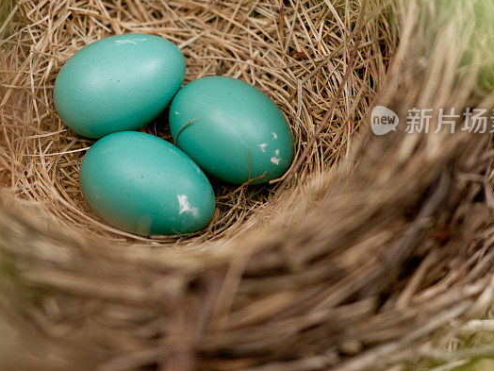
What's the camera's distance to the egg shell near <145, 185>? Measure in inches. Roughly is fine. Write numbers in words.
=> Six inches
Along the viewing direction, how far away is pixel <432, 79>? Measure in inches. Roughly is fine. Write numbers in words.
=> Five inches
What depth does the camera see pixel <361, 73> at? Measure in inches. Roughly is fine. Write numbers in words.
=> Six inches
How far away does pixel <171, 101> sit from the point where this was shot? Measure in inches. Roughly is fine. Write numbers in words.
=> Seven inches
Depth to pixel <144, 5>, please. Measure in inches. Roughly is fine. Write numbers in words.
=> Seven inches
